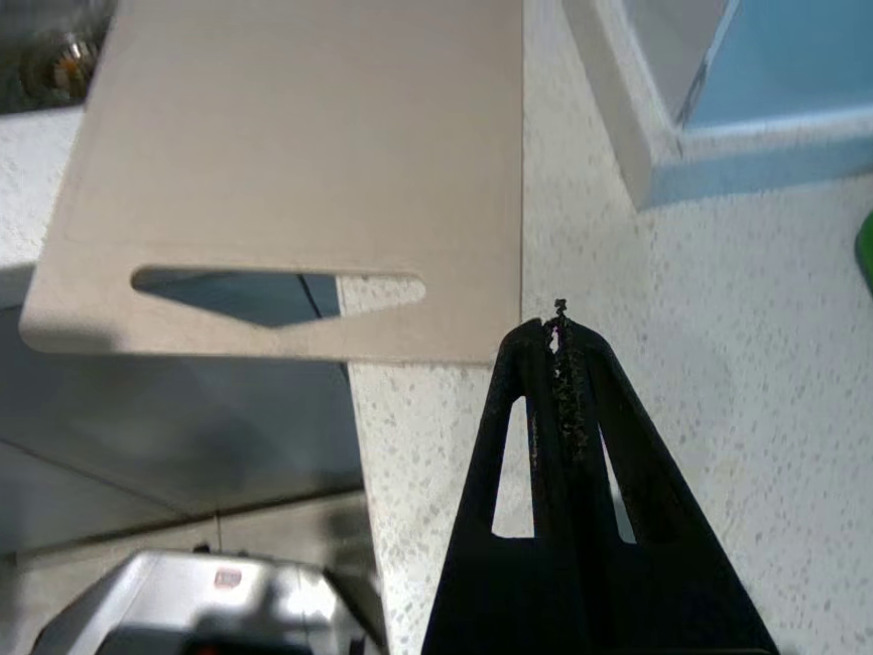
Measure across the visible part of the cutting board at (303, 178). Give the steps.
True span ≈ 25.6 cm
Edge pixels: (66, 175), (520, 181)
Span in the image = √((520 - 66)² + (181 - 175)²) = 454 px
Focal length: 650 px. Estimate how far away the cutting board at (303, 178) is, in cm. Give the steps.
Distance = focal length × true span / span in the image = 650 × 25.6 / 454 = 36.7 cm
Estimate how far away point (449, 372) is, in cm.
33.9
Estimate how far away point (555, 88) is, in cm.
41.1
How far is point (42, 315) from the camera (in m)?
0.330
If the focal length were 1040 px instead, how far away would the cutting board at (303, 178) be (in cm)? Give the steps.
Distance = focal length × true span / span in the image = 1040 × 25.6 / 454 = 58.6 cm
